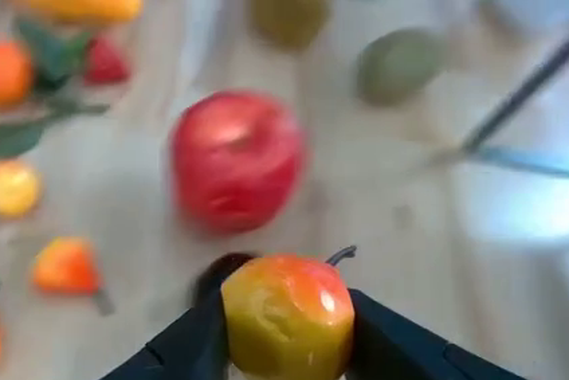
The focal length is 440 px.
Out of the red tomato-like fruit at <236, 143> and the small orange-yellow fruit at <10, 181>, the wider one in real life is the red tomato-like fruit.
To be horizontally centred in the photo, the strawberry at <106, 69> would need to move right.
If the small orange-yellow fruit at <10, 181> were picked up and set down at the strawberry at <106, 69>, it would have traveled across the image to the right.
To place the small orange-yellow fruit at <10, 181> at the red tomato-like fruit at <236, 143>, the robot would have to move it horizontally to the right in the image.
